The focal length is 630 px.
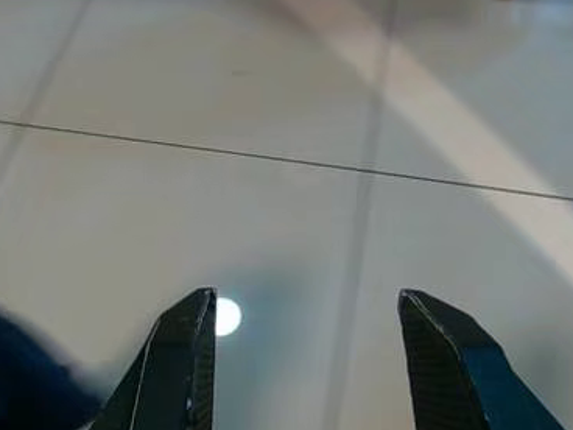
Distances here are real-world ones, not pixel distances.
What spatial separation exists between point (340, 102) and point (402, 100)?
0.322 ft

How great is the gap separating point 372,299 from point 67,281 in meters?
0.422

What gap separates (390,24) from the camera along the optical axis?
3.614 ft

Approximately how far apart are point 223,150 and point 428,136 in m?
0.315

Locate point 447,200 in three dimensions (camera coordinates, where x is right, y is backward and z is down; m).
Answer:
(0.231, -0.925, -0.021)

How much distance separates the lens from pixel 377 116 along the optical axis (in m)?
1.001

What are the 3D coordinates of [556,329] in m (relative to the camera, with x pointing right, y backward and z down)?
(0.352, -0.840, 0.150)

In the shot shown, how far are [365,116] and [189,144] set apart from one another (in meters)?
0.278

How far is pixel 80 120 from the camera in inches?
39.66

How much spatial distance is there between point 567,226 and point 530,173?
0.309 feet

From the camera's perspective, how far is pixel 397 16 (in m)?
1.110

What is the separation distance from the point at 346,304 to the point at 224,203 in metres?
0.231

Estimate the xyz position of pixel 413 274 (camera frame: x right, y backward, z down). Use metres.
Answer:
(0.172, -0.871, 0.082)

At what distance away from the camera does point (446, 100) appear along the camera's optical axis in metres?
1.012

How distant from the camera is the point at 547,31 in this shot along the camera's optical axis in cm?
107.6

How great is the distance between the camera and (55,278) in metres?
0.871

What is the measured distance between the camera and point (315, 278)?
2.857ft

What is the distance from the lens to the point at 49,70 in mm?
1066
